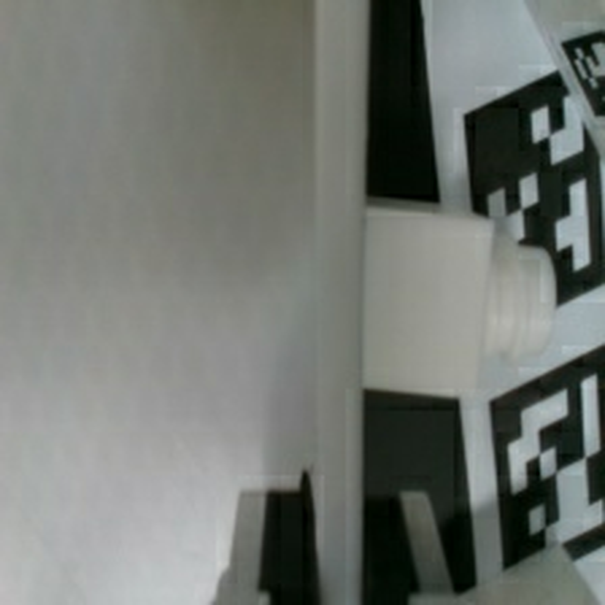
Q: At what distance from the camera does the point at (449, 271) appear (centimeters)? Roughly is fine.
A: about 13 cm
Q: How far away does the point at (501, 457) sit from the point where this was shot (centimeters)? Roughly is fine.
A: about 17 cm
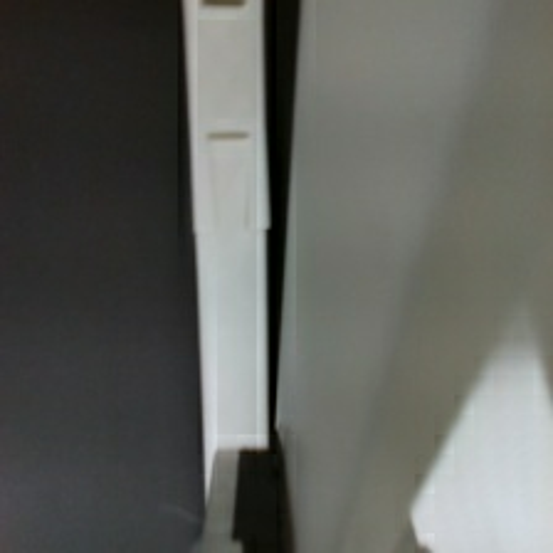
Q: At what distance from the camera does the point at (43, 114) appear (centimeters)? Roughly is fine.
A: about 13 cm
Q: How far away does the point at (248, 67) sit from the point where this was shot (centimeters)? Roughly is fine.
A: about 11 cm
